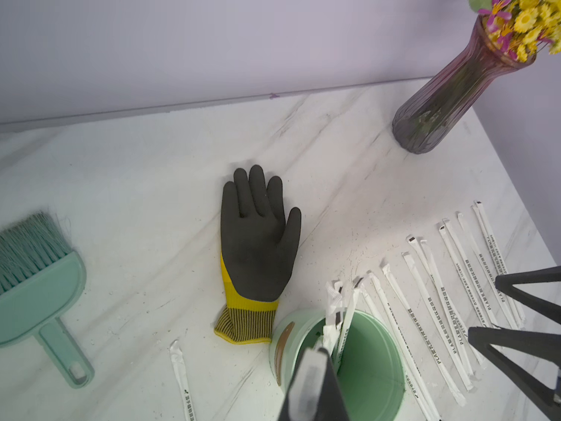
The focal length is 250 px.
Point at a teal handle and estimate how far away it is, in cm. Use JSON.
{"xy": [59, 345], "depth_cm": 28.1}
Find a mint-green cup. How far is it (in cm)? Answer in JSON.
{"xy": [370, 376], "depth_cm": 28.0}
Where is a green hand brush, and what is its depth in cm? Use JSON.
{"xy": [25, 272], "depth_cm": 28.8}
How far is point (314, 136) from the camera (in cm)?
46.4
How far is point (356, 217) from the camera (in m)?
0.44
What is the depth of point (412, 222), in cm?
47.2
